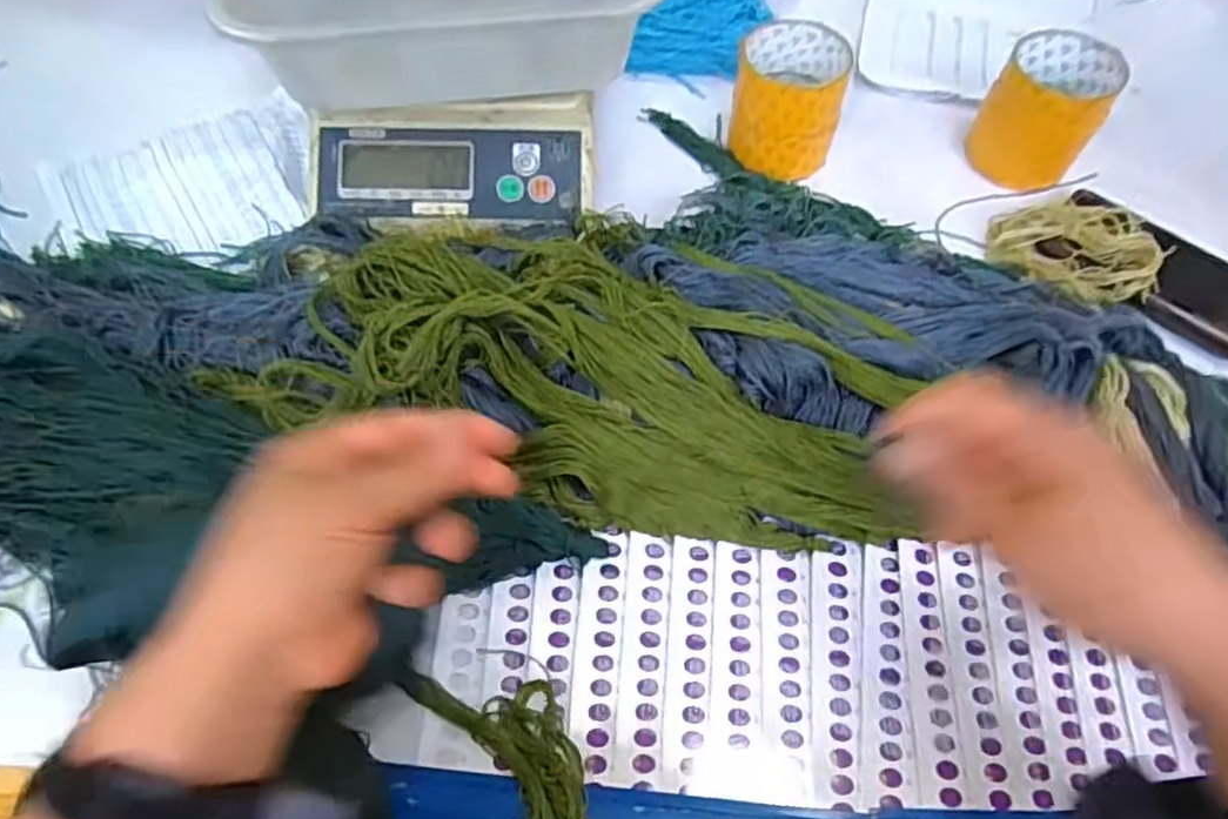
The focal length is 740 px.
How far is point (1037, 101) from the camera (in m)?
0.530
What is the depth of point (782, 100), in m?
0.534
